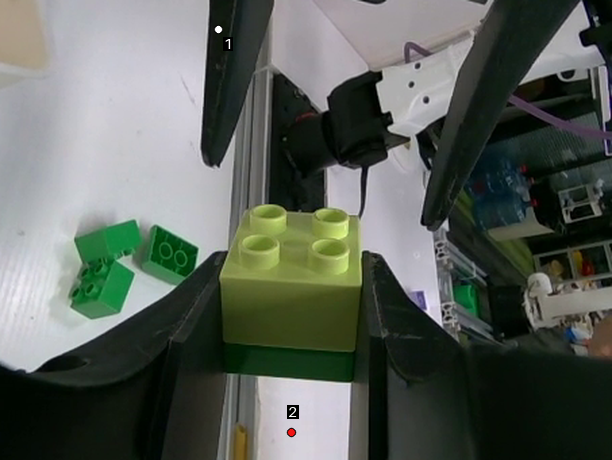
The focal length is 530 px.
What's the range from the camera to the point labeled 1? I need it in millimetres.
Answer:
138 millimeters
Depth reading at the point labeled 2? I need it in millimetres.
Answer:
520 millimeters
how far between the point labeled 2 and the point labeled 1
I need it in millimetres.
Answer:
455 millimeters
